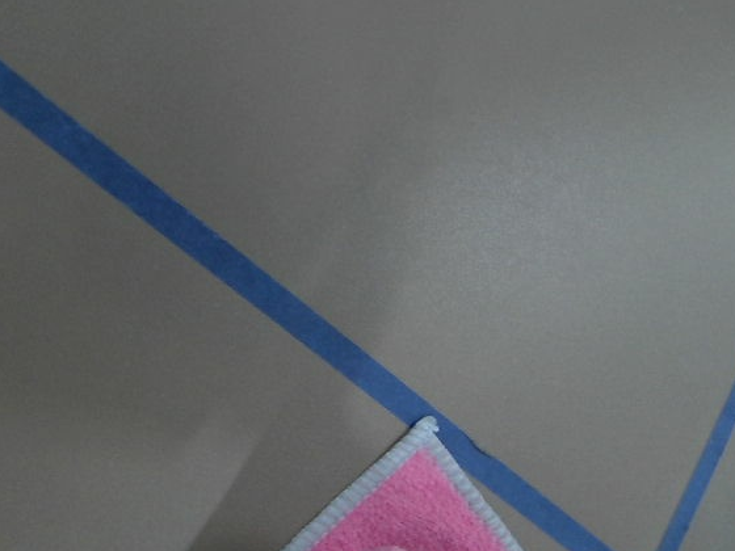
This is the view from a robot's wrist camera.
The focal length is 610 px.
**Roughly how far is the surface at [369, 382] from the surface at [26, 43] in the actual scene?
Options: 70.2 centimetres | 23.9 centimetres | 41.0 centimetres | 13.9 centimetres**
13.9 centimetres

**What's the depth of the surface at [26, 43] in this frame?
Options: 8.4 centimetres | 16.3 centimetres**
16.3 centimetres

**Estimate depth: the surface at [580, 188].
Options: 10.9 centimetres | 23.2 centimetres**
23.2 centimetres

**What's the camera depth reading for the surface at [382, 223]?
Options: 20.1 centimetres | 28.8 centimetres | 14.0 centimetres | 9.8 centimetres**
20.1 centimetres

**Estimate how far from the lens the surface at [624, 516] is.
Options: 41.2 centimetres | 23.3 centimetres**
23.3 centimetres

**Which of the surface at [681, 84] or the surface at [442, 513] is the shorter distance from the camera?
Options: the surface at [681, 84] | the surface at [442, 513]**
the surface at [442, 513]

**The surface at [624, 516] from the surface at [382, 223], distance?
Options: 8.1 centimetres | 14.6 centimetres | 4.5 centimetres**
14.6 centimetres

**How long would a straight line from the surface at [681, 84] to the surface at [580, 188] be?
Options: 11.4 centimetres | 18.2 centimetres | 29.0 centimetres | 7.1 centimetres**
7.1 centimetres

